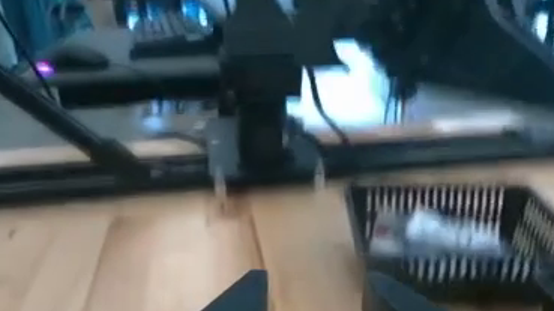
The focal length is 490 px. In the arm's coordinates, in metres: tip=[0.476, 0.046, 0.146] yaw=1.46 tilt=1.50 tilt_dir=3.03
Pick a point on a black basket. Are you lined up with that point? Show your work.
Black basket: at (470, 277)
Spot straight below the gripper: below the image
Error right in the image ~ 0.116 m
Error up in the image ~ 0.185 m
Image right, in the arm's axes = (cos(yaw), sin(yaw)) = (cos(1.46), sin(1.46)) = (0.111, 0.994)
Image up, in the arm's axes = (-sin(yaw), cos(yaw)) = (-0.994, 0.111)
Move = error right * image right + error up * image up = 0.116 * (0.111, 0.994) + 0.185 * (-0.994, 0.111) = (-0.171, 0.136) m
New position = tip + move = (0.476, 0.046) + (-0.171, 0.136) = (0.305, 0.182) m
Length of the move = sqrt((-0.171)**2 + 0.136**2) = 0.218 m
Lined up (within 0.02 m)? 0.218 >= 0.02, so no
